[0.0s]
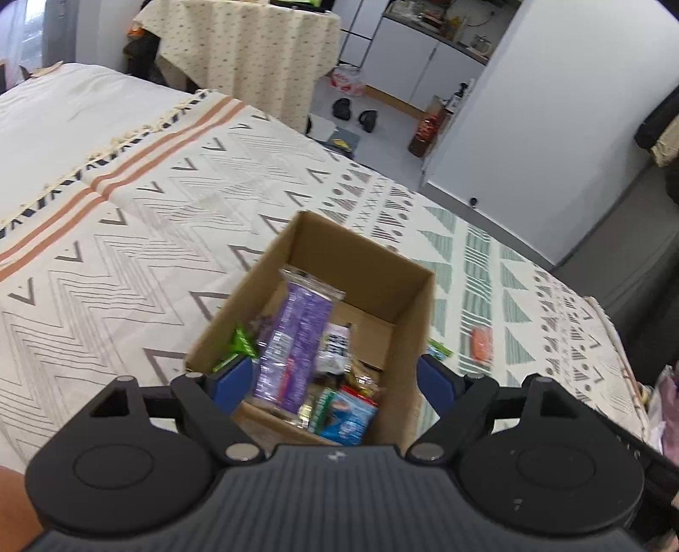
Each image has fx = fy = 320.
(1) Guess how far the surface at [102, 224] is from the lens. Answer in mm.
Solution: 325
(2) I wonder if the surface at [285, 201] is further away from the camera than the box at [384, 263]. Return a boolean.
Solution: True
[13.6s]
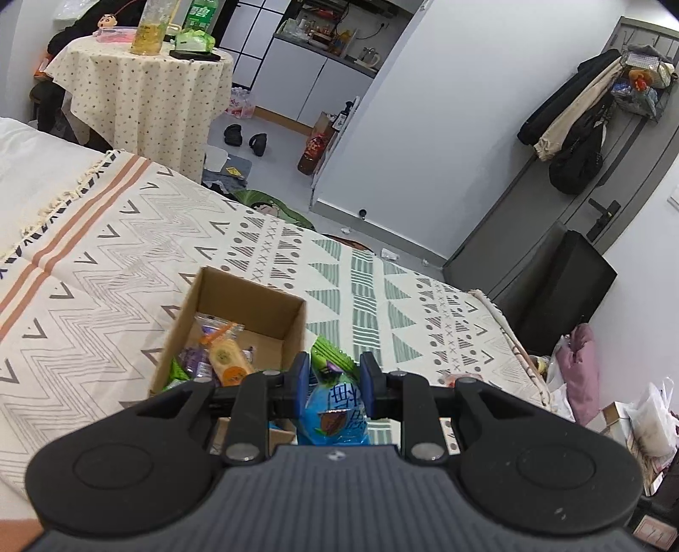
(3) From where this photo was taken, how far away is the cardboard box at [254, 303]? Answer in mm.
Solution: 422
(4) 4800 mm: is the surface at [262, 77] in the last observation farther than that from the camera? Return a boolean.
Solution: False
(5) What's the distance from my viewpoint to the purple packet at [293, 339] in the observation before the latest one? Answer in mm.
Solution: 242
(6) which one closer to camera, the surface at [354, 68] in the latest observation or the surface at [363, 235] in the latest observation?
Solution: surface at [363, 235] in the latest observation
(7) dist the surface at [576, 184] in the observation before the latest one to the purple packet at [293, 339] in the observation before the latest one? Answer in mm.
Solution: 1614
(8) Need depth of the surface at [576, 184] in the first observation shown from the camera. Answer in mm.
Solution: 1155
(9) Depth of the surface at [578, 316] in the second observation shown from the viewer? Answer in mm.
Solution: 834
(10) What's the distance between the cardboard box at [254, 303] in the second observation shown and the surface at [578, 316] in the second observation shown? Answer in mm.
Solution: 1030
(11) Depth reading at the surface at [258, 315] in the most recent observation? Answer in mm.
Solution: 435
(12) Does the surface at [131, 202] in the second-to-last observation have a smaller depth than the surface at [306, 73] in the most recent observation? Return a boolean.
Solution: True
